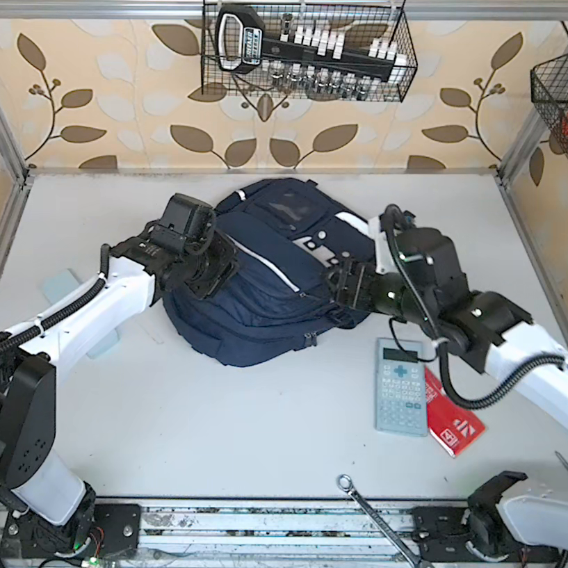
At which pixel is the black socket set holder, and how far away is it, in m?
(242, 42), 0.876 m
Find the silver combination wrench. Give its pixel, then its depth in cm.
(345, 482), 80.0 cm
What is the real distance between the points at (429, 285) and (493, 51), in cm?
66.2
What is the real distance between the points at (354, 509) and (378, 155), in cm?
77.4
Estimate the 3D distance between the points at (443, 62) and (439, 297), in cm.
63.4
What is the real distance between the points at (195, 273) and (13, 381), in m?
0.308
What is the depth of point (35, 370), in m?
0.455
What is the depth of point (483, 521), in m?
0.653
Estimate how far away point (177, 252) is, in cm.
67.6
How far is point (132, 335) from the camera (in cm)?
96.1
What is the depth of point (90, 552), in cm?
73.0
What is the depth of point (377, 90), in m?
0.894
